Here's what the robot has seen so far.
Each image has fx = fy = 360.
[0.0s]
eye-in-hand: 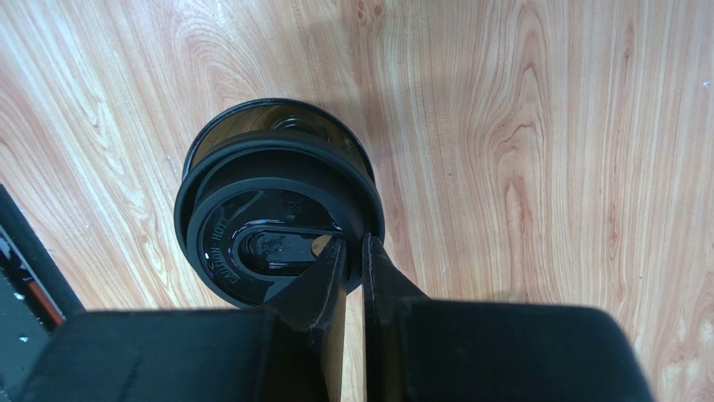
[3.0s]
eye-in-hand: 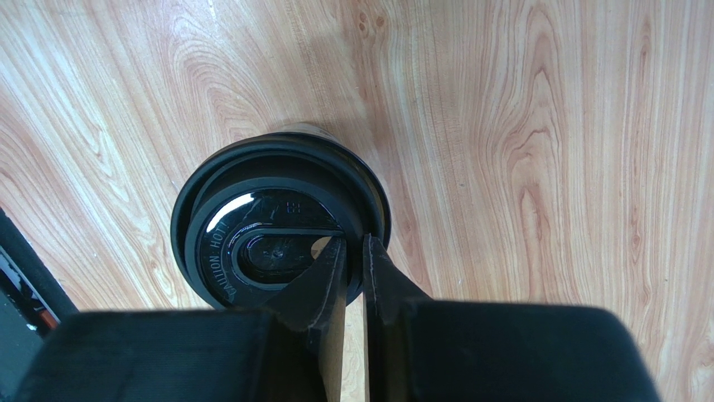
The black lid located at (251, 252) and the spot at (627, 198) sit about 28.3 cm from each other.
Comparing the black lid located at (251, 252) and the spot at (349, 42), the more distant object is the spot at (349, 42).
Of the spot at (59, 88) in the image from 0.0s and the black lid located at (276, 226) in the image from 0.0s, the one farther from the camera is the spot at (59, 88) in the image from 0.0s.
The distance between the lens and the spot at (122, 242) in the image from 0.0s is 27.5 cm.
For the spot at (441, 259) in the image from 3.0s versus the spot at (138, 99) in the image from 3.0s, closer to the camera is the spot at (138, 99) in the image from 3.0s.
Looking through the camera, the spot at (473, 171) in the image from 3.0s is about 25.7 cm away.
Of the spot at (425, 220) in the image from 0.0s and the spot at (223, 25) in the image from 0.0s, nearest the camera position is the spot at (223, 25) in the image from 0.0s.
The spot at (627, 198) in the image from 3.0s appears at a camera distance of 27.3 cm.
